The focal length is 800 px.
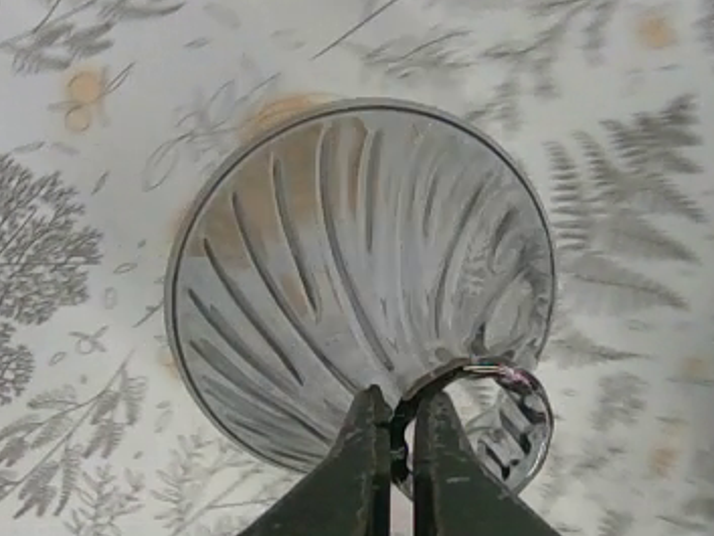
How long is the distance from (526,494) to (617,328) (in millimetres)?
79

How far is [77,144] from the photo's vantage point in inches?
11.54

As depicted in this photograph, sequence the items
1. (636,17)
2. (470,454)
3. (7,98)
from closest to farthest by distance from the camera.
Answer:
1. (470,454)
2. (7,98)
3. (636,17)

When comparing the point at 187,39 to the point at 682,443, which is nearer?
the point at 187,39

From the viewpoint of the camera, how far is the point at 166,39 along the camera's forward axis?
0.29 m

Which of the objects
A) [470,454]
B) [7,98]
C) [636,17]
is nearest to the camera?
[470,454]

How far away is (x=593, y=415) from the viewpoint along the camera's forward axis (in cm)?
32.6

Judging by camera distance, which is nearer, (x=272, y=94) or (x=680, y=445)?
(x=272, y=94)

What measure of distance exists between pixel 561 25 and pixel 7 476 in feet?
0.89

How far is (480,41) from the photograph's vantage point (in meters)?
0.31

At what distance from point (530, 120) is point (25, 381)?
8.48 inches

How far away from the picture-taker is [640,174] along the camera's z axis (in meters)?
0.32

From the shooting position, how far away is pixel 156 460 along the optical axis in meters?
0.30

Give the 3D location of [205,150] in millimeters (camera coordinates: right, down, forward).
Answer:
(-55, -43, 298)

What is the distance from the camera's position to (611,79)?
0.32 meters

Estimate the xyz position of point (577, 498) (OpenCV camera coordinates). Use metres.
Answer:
(0.094, 0.098, 0.328)

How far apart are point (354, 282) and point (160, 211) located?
128mm

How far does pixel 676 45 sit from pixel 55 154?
0.24 m

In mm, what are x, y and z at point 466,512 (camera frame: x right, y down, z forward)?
(12, 27, 87)

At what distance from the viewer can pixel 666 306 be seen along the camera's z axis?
1.072 ft

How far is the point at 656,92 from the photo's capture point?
1.048 ft

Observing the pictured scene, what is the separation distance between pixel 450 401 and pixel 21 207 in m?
0.21
